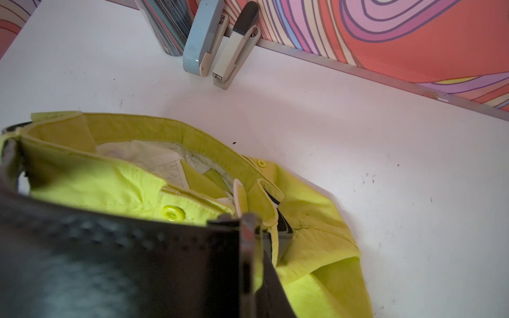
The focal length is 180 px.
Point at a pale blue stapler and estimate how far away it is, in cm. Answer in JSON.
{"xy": [209, 27], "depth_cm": 33.3}
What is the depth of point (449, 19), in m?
0.275
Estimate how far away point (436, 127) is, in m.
0.343
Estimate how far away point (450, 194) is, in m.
0.317
